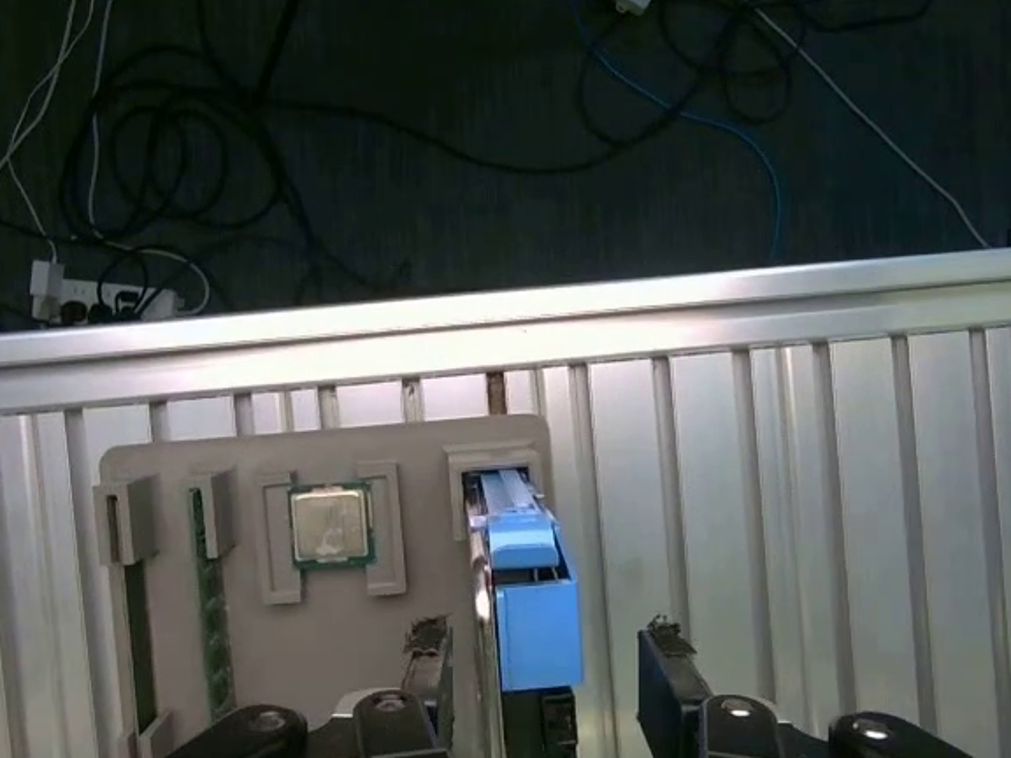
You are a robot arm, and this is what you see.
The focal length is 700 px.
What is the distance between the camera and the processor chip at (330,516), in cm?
30.5
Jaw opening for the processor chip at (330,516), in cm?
3.4
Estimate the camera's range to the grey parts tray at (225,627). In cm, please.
31.3
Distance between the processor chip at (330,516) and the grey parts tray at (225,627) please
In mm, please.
73
